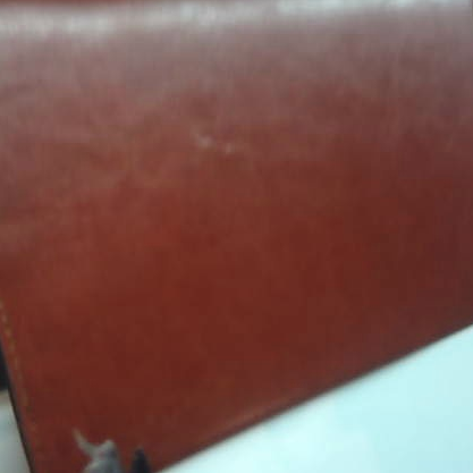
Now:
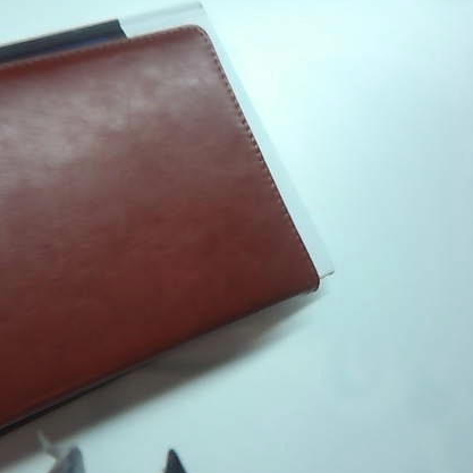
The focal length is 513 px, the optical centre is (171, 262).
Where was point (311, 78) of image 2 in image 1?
out of view
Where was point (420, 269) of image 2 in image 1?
out of view
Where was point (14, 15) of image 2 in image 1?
out of view
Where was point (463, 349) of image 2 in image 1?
out of view
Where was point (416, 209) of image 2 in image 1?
out of view
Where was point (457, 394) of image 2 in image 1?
out of view
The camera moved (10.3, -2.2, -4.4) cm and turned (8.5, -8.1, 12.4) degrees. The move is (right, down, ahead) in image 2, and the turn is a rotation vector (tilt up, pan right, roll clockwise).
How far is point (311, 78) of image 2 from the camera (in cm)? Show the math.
Match in image 1: out of view, so can't triangulate
Depth by eye ≈ 32.5 cm
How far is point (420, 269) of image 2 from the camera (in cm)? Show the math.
Match in image 1: out of view, so can't triangulate
Depth by eye ≈ 31.3 cm
